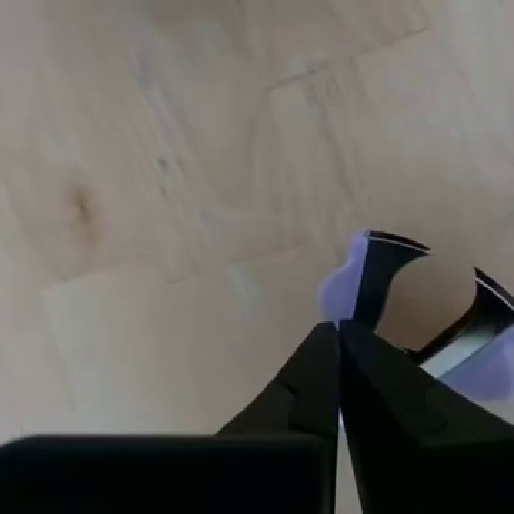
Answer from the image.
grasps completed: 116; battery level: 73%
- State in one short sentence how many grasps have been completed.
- 116 grasps have been completed.
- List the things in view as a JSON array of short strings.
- ["black gripper", "purple and black object with curved jaws", "light wooden surface"]
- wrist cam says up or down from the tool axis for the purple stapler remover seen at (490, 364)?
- Needs to go down.
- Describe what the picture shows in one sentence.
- A black gripper is in front of a purple and black object with two curved jaws, which looks like a staple remover, on a light wooden surface.
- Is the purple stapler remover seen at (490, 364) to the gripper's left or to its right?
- Right for the purple stapler remover seen at (490, 364).
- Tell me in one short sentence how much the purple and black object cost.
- I can't tell its price from the photo.
